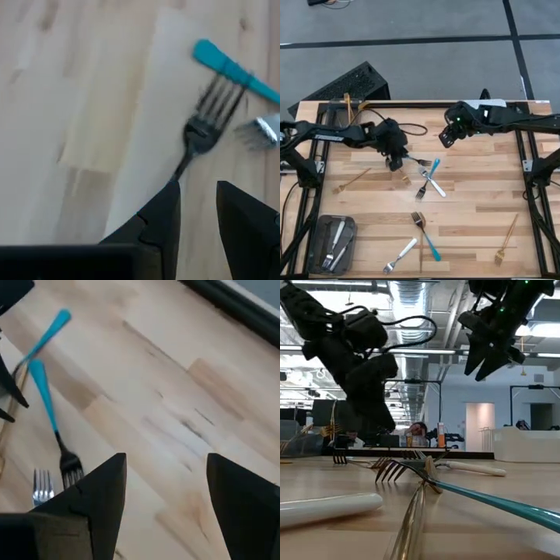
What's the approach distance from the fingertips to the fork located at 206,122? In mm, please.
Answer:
Approx. 85 millimetres.
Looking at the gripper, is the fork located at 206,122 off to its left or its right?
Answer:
Right.
